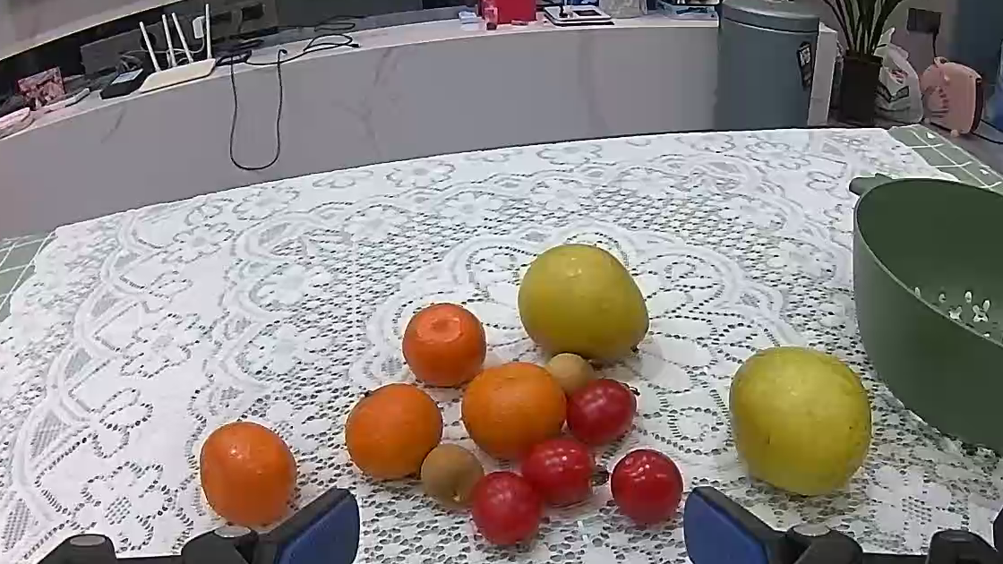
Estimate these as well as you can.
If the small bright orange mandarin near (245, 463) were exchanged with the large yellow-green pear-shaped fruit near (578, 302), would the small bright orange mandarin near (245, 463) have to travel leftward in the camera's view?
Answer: no
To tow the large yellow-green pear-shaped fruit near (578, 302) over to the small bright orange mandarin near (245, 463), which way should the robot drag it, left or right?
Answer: left
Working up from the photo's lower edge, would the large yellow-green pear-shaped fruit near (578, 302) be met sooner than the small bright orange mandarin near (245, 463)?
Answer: no
